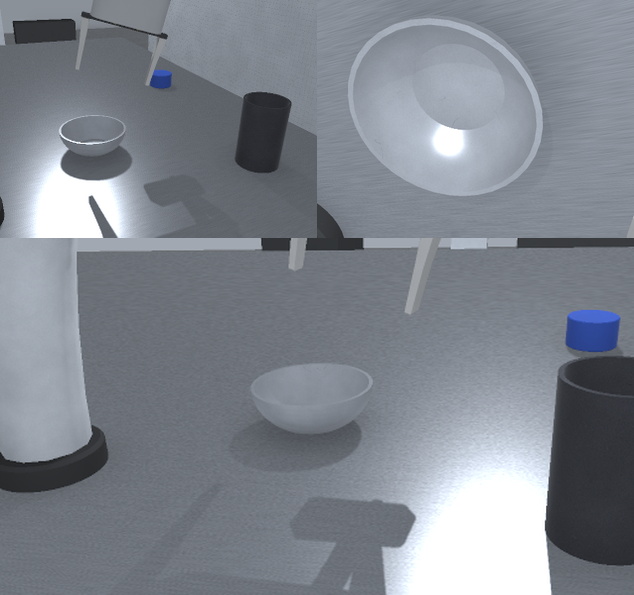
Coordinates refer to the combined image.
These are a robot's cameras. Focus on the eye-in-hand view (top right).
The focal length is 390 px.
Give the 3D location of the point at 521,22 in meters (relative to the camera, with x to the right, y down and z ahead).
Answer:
(0.024, -0.050, 0.205)

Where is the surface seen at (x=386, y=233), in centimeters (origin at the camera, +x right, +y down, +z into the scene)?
(-7.3, 9.3, 31.9)

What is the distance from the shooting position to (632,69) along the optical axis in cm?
20.5

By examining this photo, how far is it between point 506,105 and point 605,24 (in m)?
0.067

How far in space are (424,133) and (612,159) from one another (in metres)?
0.113

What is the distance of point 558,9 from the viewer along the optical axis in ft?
0.647

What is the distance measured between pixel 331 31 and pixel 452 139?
0.098 metres

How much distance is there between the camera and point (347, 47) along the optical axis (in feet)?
0.777

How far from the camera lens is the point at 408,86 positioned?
0.235 m

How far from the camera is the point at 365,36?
230 millimetres

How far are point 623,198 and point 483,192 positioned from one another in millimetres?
91

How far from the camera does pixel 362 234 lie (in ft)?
1.078

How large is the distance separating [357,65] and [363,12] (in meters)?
0.042

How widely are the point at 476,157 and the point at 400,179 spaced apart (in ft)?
0.247

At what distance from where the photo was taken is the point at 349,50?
0.238 metres

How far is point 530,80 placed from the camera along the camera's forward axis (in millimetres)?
180

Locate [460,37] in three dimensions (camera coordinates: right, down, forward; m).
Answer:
(-0.008, -0.043, 0.208)

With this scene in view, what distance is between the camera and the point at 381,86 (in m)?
0.226
